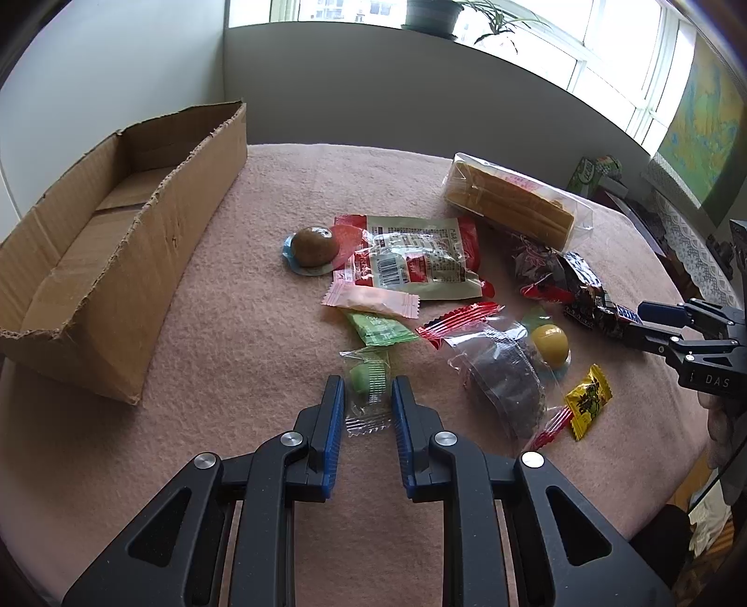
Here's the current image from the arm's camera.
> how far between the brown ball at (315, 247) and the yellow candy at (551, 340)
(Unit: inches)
5.8
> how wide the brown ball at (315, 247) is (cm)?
2.6
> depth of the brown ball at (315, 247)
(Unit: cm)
16.4
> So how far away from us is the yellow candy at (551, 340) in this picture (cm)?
14.0
